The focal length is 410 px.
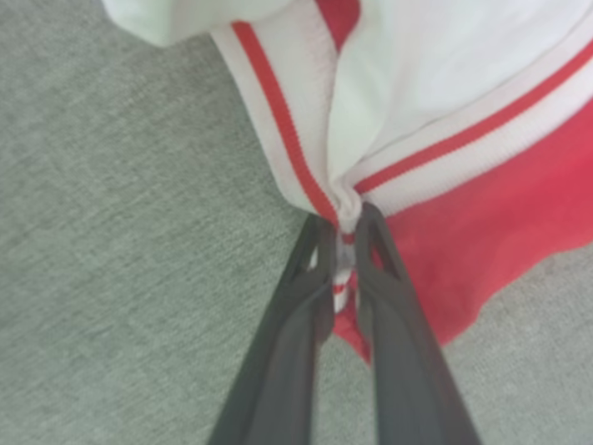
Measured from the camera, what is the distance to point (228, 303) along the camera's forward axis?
0.375ft

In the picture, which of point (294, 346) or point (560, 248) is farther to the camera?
point (560, 248)

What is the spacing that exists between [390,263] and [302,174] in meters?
0.031

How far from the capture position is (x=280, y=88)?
0.092 m

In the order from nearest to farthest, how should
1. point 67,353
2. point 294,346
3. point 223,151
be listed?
point 294,346, point 223,151, point 67,353

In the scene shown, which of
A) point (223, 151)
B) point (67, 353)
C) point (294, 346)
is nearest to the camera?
point (294, 346)

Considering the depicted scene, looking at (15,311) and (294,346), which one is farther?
(15,311)

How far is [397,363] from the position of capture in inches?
2.57

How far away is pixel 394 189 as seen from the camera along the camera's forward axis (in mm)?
101

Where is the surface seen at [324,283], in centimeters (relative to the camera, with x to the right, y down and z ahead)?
(0.6, 1.2, 8.0)

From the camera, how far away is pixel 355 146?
9.3cm

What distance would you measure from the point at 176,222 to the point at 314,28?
57mm

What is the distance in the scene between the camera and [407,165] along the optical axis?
9.8cm

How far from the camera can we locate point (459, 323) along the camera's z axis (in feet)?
0.388

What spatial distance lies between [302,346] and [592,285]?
0.104 meters

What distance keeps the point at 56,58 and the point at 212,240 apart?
0.172 feet

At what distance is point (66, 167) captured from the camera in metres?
0.101

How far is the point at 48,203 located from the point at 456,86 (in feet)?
0.327

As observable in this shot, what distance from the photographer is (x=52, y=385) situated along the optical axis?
0.405 feet

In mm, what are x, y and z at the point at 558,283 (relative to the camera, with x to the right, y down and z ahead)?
(81, 19, 116)

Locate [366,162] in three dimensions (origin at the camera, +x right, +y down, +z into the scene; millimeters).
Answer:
(17, -15, 99)

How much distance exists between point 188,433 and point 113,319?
0.043 meters
